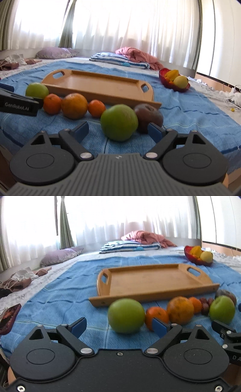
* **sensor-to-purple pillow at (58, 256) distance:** 115.0cm
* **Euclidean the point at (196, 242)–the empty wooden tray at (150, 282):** 195.7cm
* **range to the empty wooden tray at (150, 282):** 35.0cm
